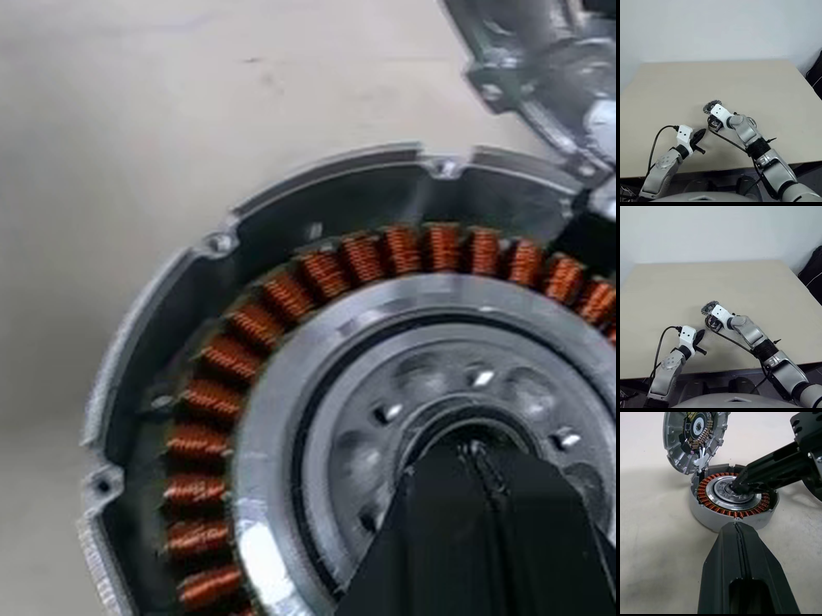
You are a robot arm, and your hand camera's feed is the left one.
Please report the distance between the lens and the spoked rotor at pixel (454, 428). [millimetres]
About 105mm
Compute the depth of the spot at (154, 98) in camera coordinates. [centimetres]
About 15.1cm
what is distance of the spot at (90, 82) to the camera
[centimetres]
About 15.1cm
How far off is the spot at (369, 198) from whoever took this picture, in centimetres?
About 11.8cm
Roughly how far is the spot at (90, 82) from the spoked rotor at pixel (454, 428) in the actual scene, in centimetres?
About 9.1cm
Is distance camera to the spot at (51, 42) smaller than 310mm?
Yes
